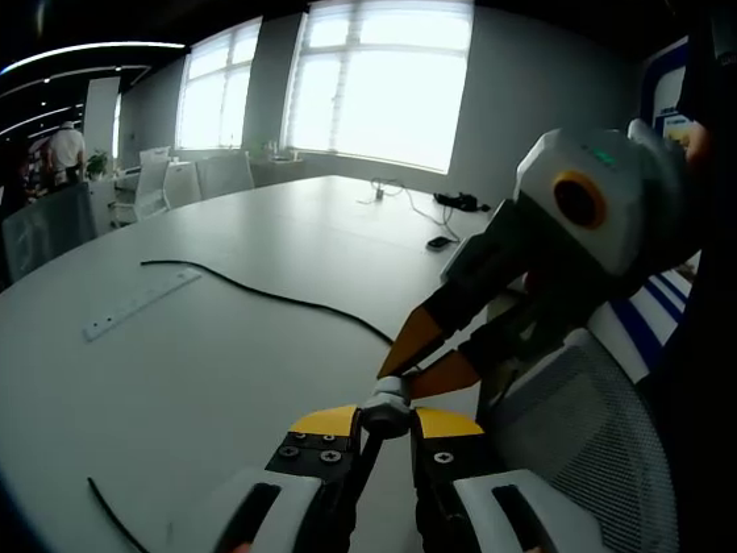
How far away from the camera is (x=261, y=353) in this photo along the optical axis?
366 millimetres

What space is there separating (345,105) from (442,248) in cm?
231.0

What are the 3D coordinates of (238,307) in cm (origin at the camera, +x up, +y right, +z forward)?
(-5.3, -23.0, 45.4)

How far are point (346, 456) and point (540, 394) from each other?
0.29 metres

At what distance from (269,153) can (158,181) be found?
130.7 centimetres

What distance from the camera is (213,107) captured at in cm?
311.7

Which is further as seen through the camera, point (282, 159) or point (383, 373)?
point (282, 159)

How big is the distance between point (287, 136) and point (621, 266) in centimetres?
335.0

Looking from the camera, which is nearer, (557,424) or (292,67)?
(557,424)

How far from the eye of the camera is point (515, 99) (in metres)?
1.67

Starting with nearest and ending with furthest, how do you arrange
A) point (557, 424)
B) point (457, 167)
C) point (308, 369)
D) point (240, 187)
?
1. point (557, 424)
2. point (308, 369)
3. point (240, 187)
4. point (457, 167)

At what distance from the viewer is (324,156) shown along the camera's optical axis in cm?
261.5

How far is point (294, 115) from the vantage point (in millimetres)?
2705

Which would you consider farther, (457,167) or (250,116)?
(250,116)

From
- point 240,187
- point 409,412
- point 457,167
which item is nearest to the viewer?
point 409,412

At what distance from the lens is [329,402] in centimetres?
31.2

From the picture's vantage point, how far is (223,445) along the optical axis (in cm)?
22.8

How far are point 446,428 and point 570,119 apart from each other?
2488 millimetres

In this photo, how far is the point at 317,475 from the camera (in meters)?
0.06

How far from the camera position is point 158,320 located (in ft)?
1.24

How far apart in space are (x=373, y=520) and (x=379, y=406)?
0.632 feet

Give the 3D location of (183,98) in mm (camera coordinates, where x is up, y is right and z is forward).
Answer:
(3124, -3293, 3312)

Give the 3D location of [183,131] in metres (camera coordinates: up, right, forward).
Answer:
(2.507, -3.223, 3.530)
